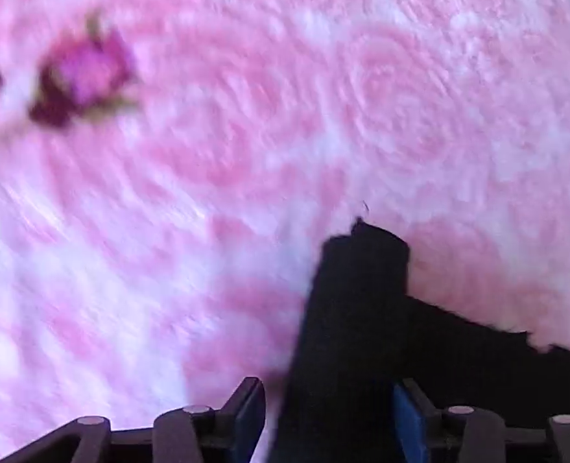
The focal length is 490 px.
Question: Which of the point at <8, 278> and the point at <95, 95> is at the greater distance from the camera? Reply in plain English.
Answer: Farther: the point at <95, 95>

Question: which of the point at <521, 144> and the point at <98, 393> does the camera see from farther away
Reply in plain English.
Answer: The more distant is the point at <521, 144>.

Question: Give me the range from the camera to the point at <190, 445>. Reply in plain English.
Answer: It's about 8.4 cm away.

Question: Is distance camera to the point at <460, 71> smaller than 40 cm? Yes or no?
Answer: yes

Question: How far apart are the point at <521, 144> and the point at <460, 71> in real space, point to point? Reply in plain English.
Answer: About 7.7 cm.

